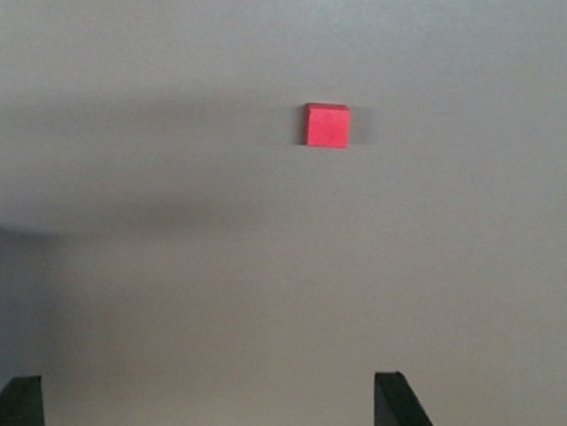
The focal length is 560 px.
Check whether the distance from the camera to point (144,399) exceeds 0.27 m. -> yes
